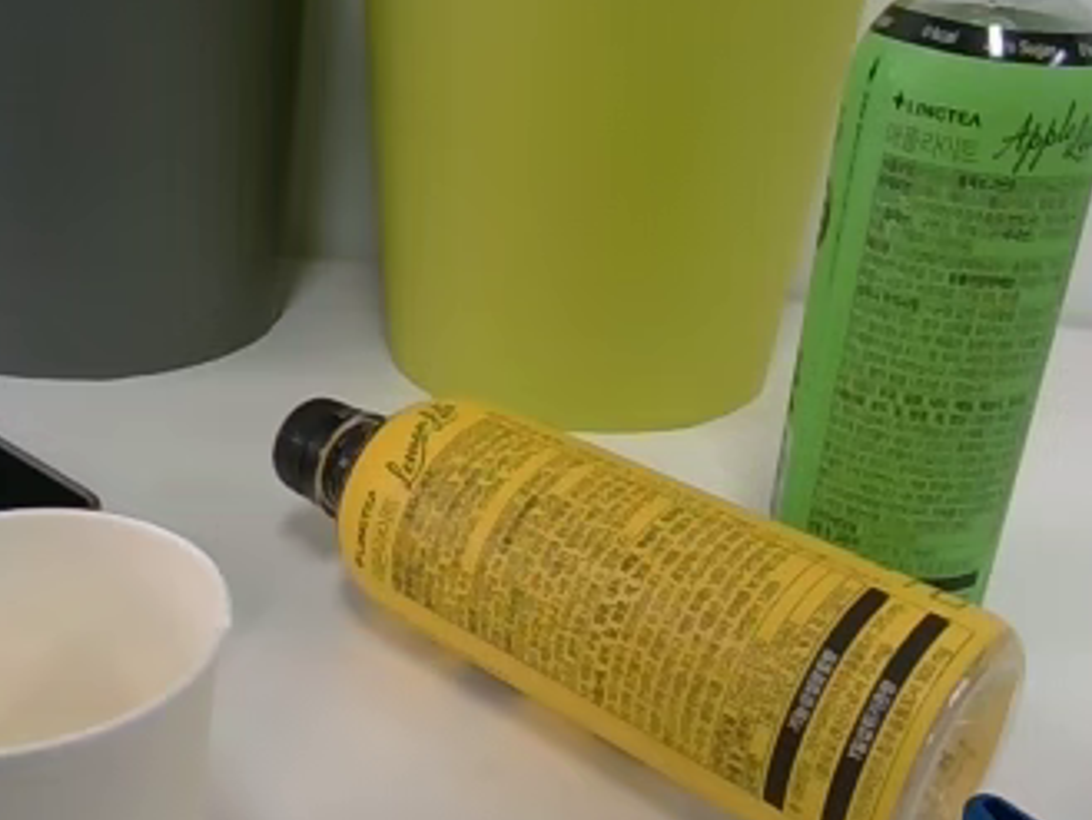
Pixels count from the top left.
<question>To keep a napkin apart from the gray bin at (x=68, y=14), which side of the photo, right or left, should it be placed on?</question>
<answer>right</answer>
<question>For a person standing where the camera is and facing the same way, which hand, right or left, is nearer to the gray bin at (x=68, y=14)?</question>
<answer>left</answer>
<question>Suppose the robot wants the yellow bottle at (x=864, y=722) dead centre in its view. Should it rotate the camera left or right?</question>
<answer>right</answer>
